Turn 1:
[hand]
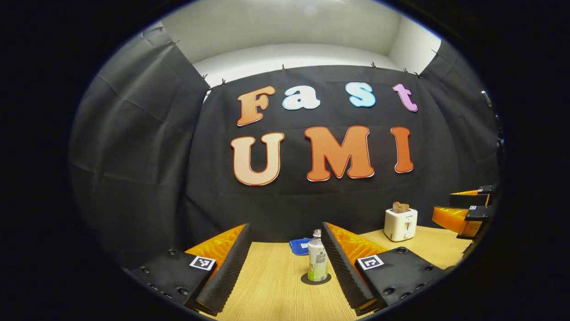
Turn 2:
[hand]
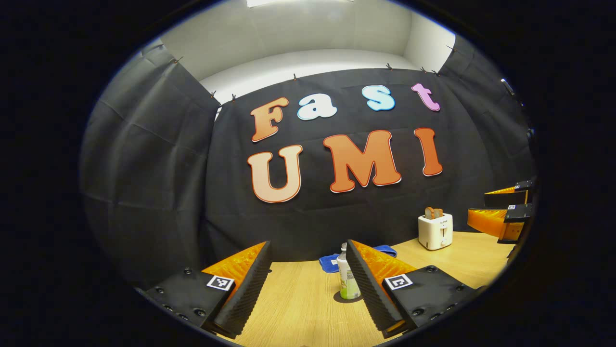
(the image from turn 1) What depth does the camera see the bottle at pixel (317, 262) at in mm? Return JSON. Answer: {"result_mm": 305}
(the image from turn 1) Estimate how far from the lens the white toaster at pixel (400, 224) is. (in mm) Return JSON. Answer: {"result_mm": 391}
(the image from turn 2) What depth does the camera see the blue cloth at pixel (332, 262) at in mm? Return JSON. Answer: {"result_mm": 544}
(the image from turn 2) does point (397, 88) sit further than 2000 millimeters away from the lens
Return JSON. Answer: {"result": false}
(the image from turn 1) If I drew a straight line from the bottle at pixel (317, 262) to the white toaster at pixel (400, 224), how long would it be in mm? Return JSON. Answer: {"result_mm": 383}
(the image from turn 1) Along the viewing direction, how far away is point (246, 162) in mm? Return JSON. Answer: {"result_mm": 677}
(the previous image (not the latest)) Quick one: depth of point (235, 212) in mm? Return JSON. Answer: {"result_mm": 636}
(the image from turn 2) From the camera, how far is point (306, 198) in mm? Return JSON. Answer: {"result_mm": 637}
